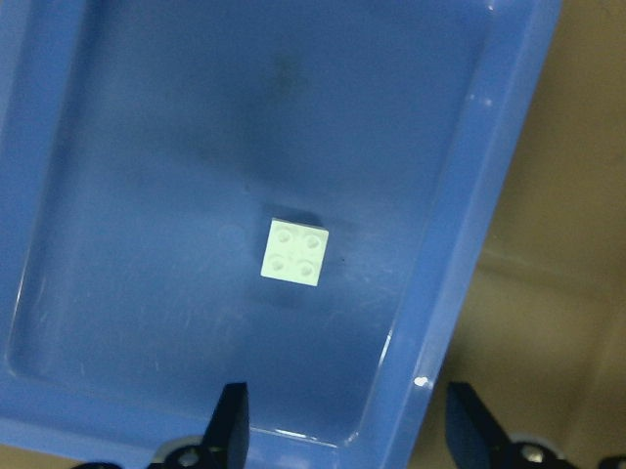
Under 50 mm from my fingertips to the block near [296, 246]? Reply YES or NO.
NO
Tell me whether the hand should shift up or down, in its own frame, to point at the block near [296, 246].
up
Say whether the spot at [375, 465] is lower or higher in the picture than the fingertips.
lower
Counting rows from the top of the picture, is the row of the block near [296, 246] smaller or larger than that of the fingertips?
smaller
